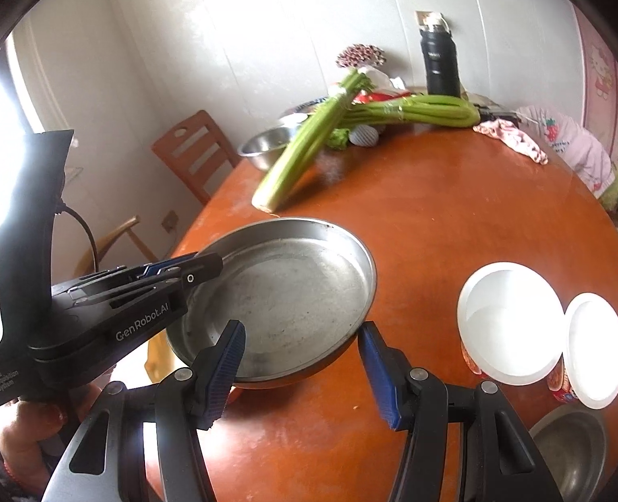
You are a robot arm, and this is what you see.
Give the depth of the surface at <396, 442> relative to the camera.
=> ~14.8 cm
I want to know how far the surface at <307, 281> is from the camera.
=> ~16.2 cm
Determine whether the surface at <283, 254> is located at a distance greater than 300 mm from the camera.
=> No
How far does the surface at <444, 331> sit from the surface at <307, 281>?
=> ~14.7 cm
